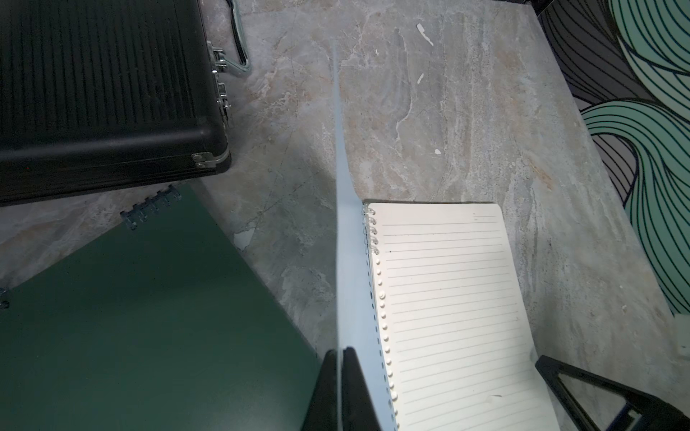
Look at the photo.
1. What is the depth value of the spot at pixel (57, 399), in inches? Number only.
6.3
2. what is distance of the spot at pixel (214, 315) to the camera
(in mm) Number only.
195
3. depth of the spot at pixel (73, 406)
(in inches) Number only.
6.4
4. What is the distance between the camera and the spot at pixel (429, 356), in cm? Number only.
23.3
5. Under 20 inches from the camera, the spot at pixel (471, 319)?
yes
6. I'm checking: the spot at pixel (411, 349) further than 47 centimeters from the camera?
no
